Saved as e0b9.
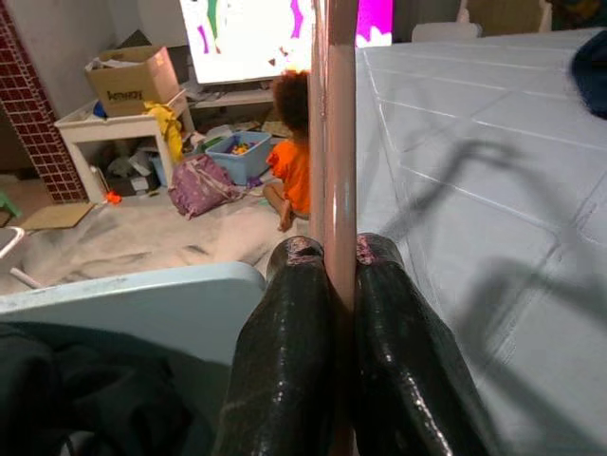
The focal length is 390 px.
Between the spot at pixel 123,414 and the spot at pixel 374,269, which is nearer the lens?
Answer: The spot at pixel 374,269, it seems.
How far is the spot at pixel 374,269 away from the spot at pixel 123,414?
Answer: Somewhere around 0.23m.
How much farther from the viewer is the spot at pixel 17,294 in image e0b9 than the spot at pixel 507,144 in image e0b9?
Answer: Around 0.07m deeper.
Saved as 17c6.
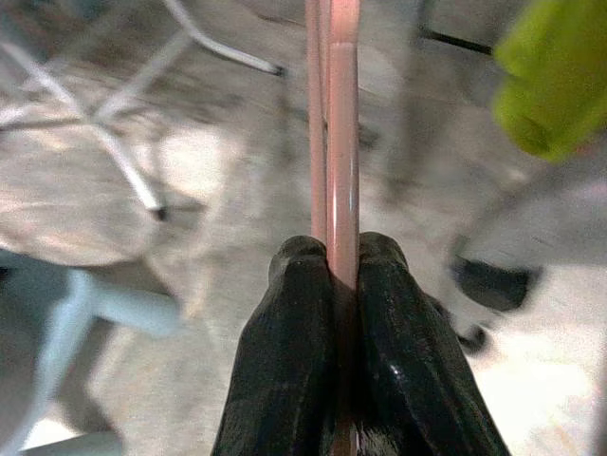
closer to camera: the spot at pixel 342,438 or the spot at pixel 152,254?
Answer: Going with the spot at pixel 342,438.
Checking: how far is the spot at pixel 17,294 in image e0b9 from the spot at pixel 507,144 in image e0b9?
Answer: Roughly 0.40m in a straight line.
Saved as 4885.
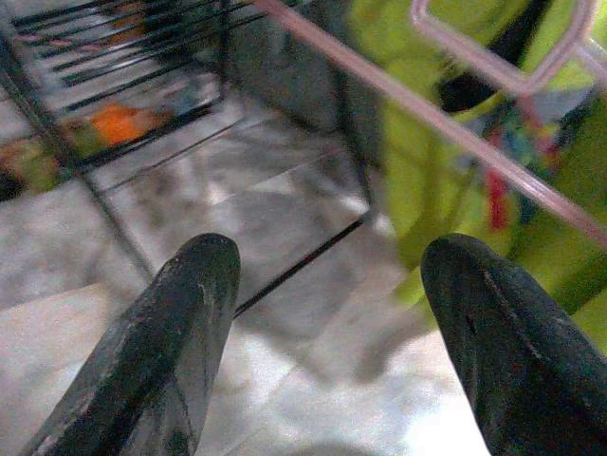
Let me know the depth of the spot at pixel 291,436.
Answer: It's 0.69m away.
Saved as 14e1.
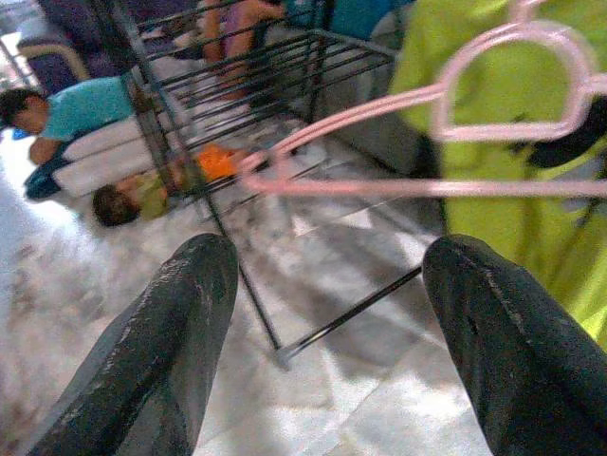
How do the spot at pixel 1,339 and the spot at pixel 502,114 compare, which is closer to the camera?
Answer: The spot at pixel 502,114, it seems.
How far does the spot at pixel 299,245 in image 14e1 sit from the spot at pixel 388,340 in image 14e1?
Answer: It comes to 0.39m.
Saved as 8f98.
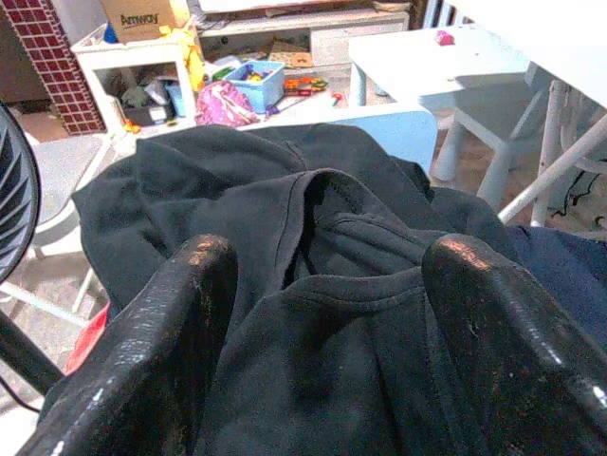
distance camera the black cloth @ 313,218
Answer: The camera is 0.25m from the black cloth @ 313,218.
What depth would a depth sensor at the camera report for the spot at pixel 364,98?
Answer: Approximately 1.26m.
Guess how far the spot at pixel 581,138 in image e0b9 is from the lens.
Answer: Around 0.25m.
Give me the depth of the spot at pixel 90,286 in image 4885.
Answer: Roughly 0.90m from the viewpoint.
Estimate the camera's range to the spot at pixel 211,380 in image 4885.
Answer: Roughly 0.08m from the viewpoint.
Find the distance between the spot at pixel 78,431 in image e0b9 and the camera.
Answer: That's 0.22m.
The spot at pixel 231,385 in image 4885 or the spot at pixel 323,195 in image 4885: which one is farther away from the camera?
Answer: Looks like the spot at pixel 323,195 in image 4885.
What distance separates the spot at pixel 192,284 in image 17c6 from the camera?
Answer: I'd say 0.81m.
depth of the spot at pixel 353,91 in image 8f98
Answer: 1.26m.
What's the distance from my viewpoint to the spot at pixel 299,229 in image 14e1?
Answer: Roughly 1.20m.
